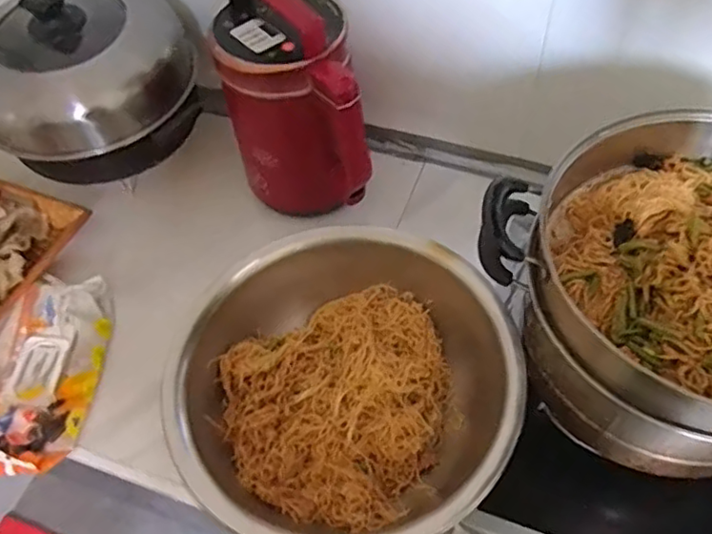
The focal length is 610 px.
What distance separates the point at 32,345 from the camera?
82.9cm

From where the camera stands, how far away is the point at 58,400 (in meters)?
0.77

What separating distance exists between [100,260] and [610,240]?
0.70m

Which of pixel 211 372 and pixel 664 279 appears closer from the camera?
pixel 664 279

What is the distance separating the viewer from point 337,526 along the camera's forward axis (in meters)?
0.64

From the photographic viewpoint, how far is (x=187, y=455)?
2.066 feet

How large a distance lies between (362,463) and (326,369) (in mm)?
122

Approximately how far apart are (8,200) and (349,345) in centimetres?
58.6

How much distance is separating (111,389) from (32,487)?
0.94 meters

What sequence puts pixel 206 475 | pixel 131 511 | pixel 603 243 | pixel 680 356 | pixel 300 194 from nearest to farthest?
pixel 680 356 → pixel 603 243 → pixel 206 475 → pixel 300 194 → pixel 131 511

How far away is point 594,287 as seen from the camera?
1.729 feet

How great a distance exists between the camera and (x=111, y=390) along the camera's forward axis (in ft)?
2.60

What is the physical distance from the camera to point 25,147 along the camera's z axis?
0.83m

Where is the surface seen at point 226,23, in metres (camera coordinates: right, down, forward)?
(-0.156, -0.295, 0.760)

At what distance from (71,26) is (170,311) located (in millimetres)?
393

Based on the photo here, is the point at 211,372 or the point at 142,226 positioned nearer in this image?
the point at 211,372

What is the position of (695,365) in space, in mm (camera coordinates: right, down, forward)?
(265, 77, 458)

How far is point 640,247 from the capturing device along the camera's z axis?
53.8cm

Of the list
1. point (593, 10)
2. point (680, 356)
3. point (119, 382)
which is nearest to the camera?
point (680, 356)

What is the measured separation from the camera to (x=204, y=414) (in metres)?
0.70

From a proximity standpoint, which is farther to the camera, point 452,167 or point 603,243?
point 452,167

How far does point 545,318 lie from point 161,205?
642 mm

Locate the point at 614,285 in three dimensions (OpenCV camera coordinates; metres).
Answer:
(0.230, 0.017, 0.529)
